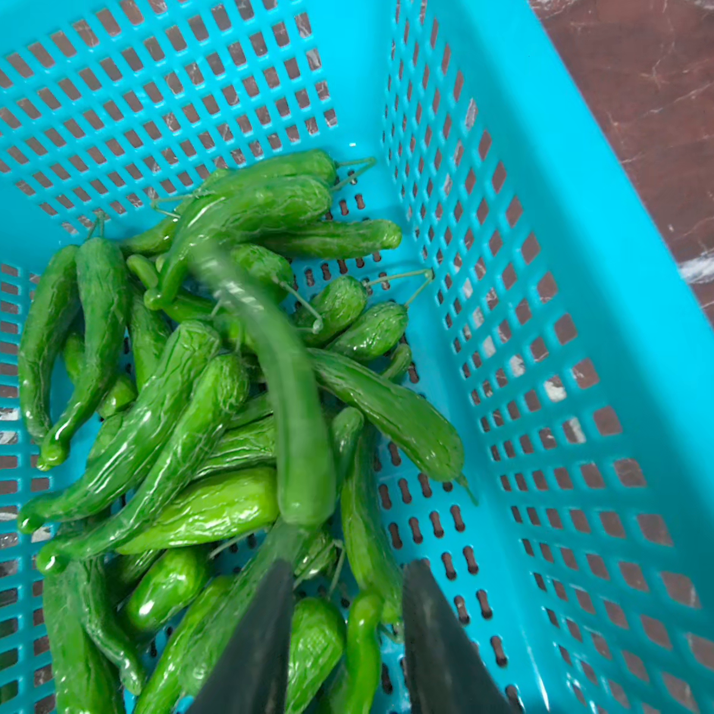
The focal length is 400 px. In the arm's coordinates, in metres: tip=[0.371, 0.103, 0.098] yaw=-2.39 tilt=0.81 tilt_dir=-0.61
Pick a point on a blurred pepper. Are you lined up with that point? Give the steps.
Blurred pepper: at (292, 401)
Spot straight below the gripper: (380, 550)
Error right in the image ≈ -0.030 m
Error up in the image ≈ 0.050 m
Image right, in the arm's axes = (cos(yaw), sin(yaw)) = (cos(-2.39), sin(-2.39)) = (-0.731, -0.683)
Image up, in the arm's axes = (-sin(yaw), cos(yaw)) = (0.683, -0.731)
Move = error right × image right + error up × image up = -0.030 × (-0.731, -0.683) + 0.050 × (0.683, -0.731) = (0.056, -0.016) m
Goal = tip + move = (0.371, 0.103) + (0.056, -0.016) = (0.427, 0.087) m
Length of the move = √(0.056² + (-0.016)²) = 0.058 m
Lined up (within 0.02 m)? 0.058 ≥ 0.02, so no
